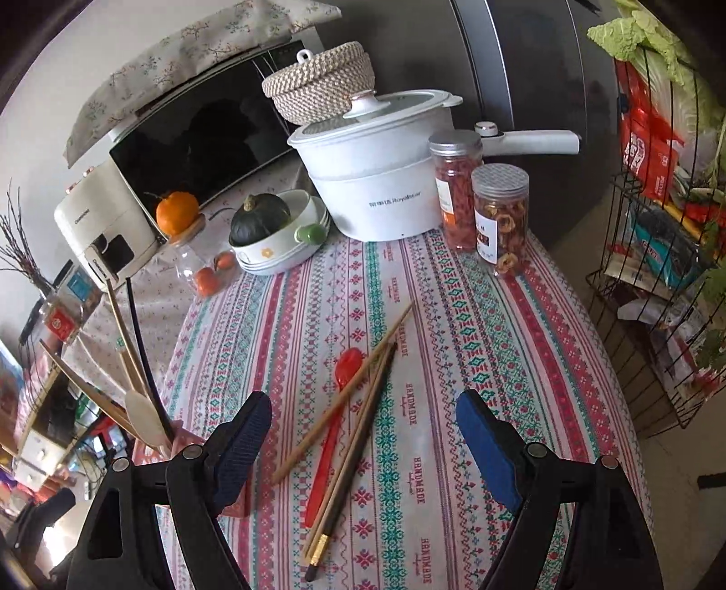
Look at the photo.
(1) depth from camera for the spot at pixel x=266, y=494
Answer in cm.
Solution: 20.7 cm.
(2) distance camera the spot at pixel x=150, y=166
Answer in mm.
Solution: 389 mm.
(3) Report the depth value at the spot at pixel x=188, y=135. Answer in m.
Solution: 0.405 m.
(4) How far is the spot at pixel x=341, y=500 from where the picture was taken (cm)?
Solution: 18.8 cm.
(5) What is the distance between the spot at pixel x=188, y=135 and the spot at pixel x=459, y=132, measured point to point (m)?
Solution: 0.486 m.
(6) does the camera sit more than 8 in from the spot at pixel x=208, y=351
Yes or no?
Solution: Yes.
